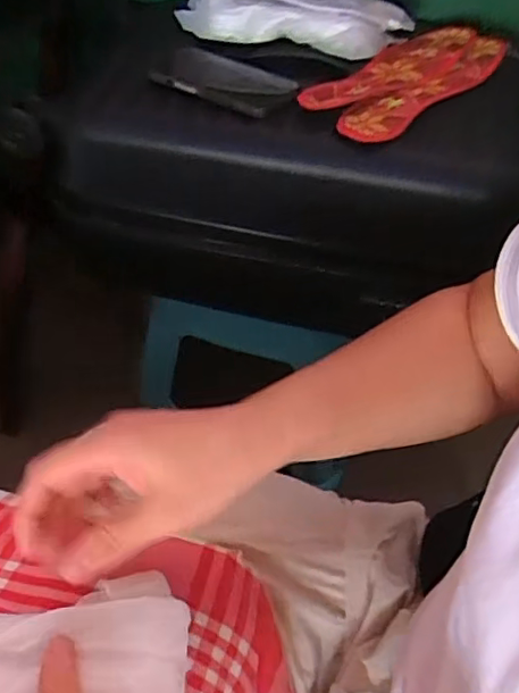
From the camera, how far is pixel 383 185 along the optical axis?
0.603 meters

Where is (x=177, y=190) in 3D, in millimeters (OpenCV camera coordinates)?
(-84, -159, 646)

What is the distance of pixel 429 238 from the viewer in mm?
612

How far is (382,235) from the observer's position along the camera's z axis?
62.0cm

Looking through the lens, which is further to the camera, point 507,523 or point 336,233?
point 336,233

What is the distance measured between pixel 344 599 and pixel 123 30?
2.152 feet

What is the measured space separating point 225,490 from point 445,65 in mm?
550

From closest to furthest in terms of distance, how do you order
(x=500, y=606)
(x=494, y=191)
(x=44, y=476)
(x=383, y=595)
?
(x=500, y=606) < (x=44, y=476) < (x=383, y=595) < (x=494, y=191)

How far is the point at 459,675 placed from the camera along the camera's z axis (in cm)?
34.7

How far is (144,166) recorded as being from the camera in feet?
2.103

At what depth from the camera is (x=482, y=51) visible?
0.706m

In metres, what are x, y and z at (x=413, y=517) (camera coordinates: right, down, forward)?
(0.135, 0.151, 0.577)

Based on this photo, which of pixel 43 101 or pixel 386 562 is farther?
pixel 43 101

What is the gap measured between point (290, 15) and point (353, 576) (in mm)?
550

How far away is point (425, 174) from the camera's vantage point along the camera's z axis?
59.3cm

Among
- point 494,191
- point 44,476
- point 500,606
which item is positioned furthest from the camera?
point 494,191

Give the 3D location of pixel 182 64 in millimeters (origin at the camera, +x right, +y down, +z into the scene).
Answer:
(-82, -296, 667)

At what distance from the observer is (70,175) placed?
26.43 inches

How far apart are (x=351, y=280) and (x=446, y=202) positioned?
0.366ft

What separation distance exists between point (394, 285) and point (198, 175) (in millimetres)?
221

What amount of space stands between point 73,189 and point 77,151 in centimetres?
4.5

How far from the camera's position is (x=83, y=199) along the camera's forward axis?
68.3 centimetres

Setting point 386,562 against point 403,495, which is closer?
point 386,562
